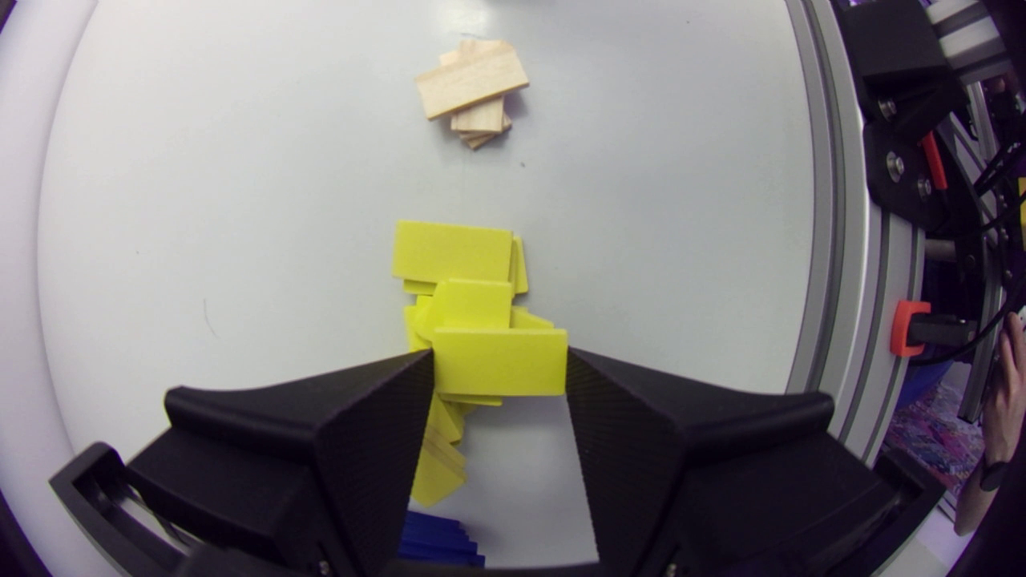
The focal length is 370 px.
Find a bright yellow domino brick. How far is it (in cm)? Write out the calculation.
Position in the image: (443, 251)
Edges: (393, 249), (510, 260)
Span in pixels = √((510 − 393)² + (260 − 249)²) = 118 px
Real span ≈ 4.2 cm
Distance from the camera = focal length × real span ÷ span in pixels = 370 × 4.2 ÷ 118 = 13.2 cm
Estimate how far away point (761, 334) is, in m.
0.14
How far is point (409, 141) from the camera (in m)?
0.14
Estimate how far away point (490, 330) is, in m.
0.14
